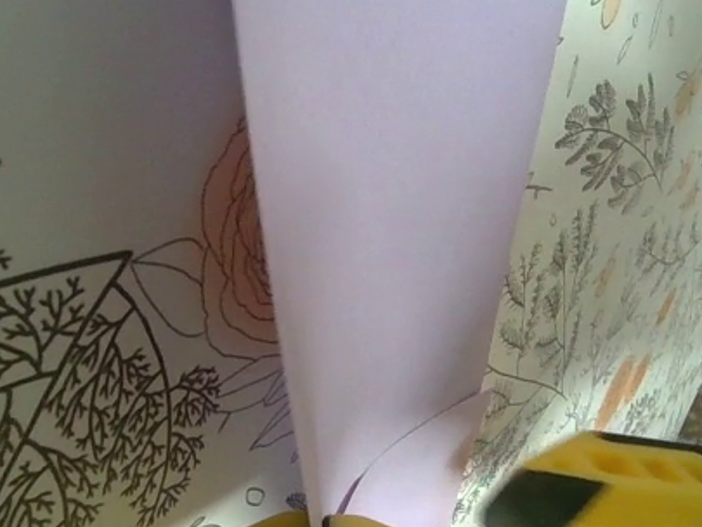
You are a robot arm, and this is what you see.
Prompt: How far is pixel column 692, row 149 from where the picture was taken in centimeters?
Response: 26.0

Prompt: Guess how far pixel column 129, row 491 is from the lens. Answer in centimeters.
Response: 8.3

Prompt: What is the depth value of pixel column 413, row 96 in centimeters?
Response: 10.3

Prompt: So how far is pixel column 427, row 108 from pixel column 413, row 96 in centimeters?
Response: 0.5

